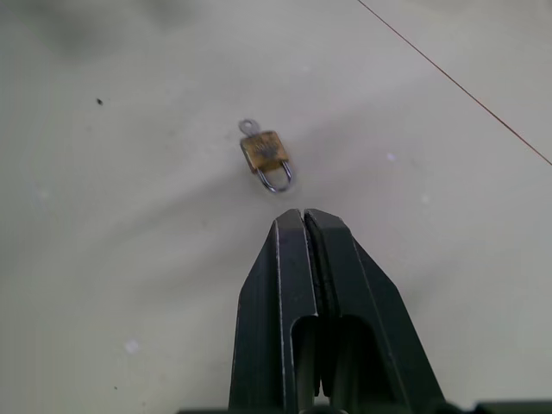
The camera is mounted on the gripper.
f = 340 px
[request] What's the spatial distance between the padlock at x=266, y=151 and the surface at x=337, y=263, in cm?
[reply] 15.2
[request] How far away from the viewer does the padlock at x=266, y=151 sit, in cm?
[reply] 21.3
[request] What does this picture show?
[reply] A dark two-fingered gripper points toward a small brass-coloured padlock lying on a pale surface, with a thin red line in the upper right corner.
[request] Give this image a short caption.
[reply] Gripper above a small padlock
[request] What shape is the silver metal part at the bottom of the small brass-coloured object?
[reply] A curved U shape
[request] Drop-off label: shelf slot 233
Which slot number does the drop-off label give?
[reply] The label gives shelf slot 233.
[request] What's the depth to the surface at x=245, y=306, in cm?
[reply] 6.5
